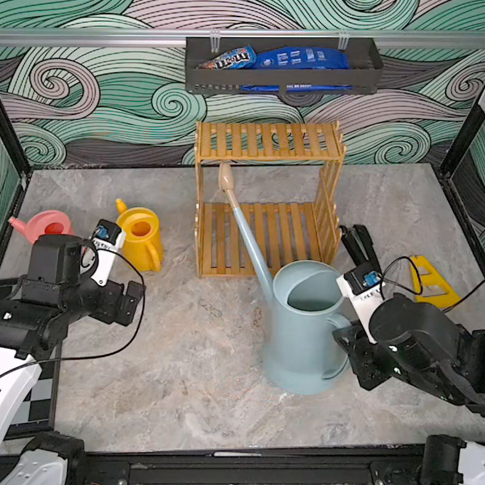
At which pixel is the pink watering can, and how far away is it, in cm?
(48, 221), 96.9 cm
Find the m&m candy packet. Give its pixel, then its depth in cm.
(244, 58), 93.2 cm
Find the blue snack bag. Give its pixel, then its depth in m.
(301, 56), 0.934 m
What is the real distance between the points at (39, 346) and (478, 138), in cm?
112.8
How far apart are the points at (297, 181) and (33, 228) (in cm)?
67.5
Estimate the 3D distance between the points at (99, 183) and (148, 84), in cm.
30.2
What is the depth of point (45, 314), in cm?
51.5
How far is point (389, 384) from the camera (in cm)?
86.1
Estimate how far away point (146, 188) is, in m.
1.208
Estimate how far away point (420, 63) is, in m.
1.045
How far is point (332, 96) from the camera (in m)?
1.113
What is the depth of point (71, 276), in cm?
58.3
